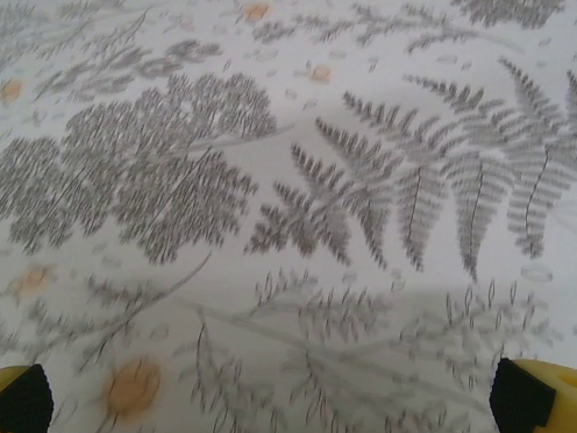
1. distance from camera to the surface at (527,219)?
Around 170 mm.
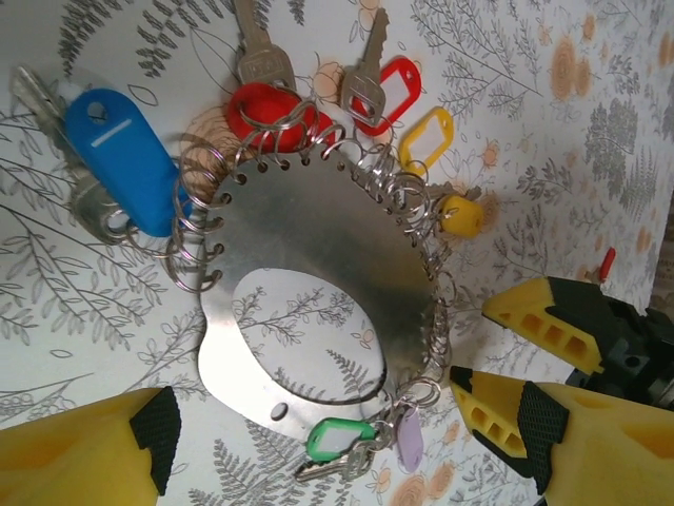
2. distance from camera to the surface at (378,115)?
Around 191 mm.
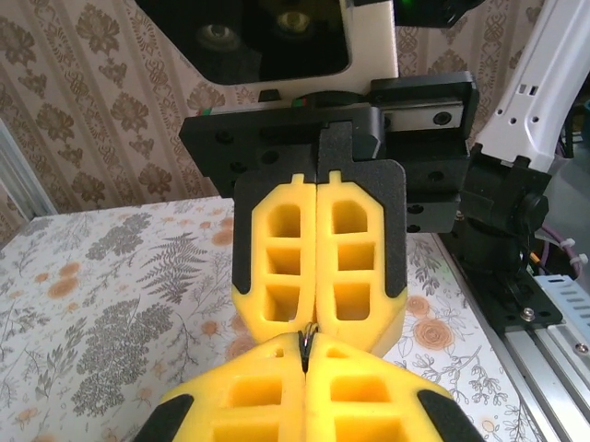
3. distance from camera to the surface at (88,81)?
Around 608 mm.
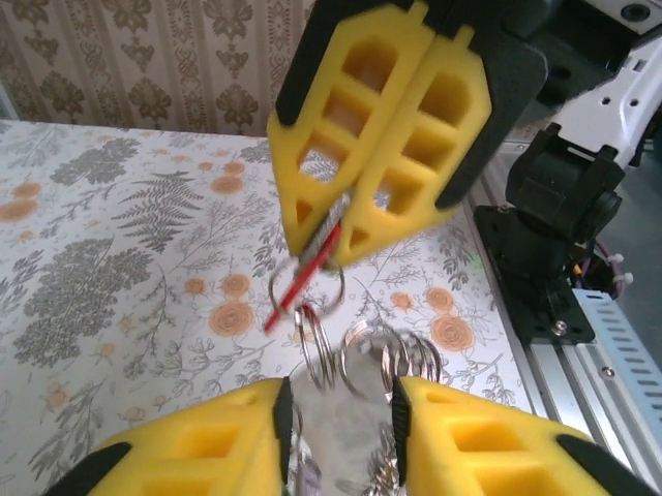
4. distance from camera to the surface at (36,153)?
Around 548 mm.
